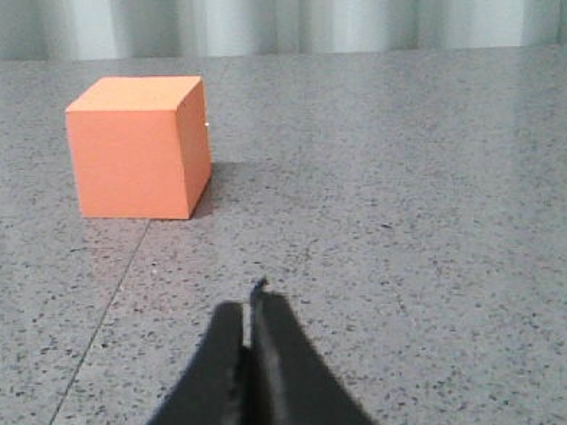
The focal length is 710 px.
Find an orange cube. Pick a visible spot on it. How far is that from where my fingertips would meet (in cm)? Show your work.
Where the fingertips would meet: pixel (256, 350), depth ≈ 11.7 cm
Orange cube: pixel (135, 128), depth ≈ 36.4 cm
Forward = object depth − fingertip depth = 36.4 − 11.7 = 24.7 cm
Right of the fingertips ≈ -5.6 cm
Down from the fingertips ≈ -4.6 cm
Distance = √(forward² + right² + down²) = √(24.7² + (-5.6)² + (-4.6)²) = 25.7 cm
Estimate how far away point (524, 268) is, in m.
0.32
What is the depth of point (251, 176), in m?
0.43
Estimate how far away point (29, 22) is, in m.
0.74
